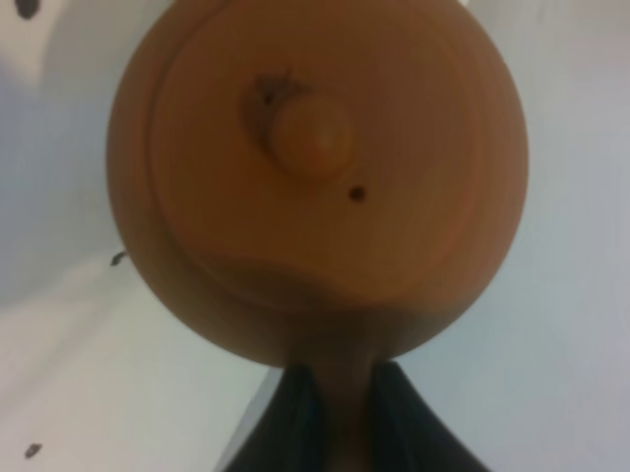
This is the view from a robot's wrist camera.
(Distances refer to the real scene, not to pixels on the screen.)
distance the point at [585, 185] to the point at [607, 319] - 0.094 metres
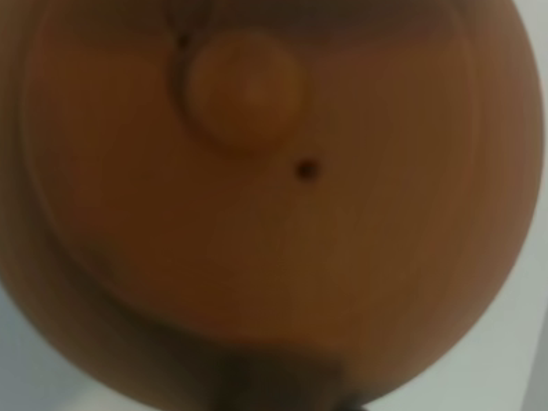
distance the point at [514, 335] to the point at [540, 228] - 0.060 metres
